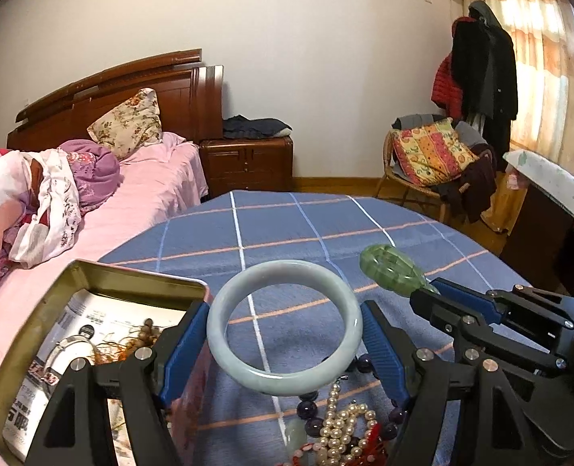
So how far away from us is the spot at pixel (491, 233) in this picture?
57.7 in
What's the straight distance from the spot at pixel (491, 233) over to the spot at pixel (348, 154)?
53.1 in
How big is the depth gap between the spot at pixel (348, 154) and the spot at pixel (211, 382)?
67.6 in
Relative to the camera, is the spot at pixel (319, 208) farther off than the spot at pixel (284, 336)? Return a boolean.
true
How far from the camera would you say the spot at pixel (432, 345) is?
6.8 in
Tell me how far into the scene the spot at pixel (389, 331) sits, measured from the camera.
3.3 in
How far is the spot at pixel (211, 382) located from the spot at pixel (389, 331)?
5.2 in
